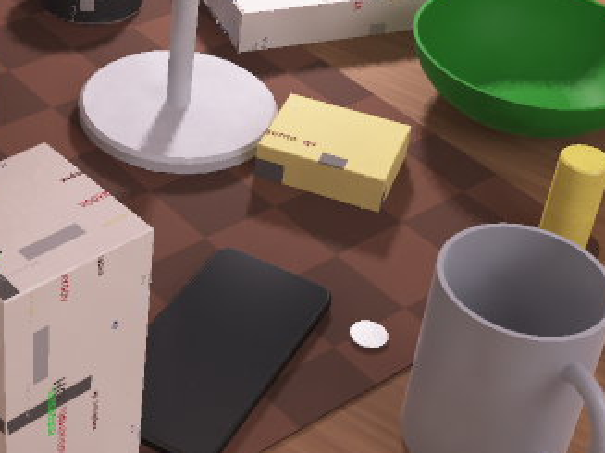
In camera coordinates, pixel column 21, row 30 has a depth of 997 mm.
The segment joining the coin near column 369, row 335 and the box near column 26, row 374 has a length of 315 mm.
From pixel column 380, row 74 to the phone near column 221, row 352 it is 337 mm.
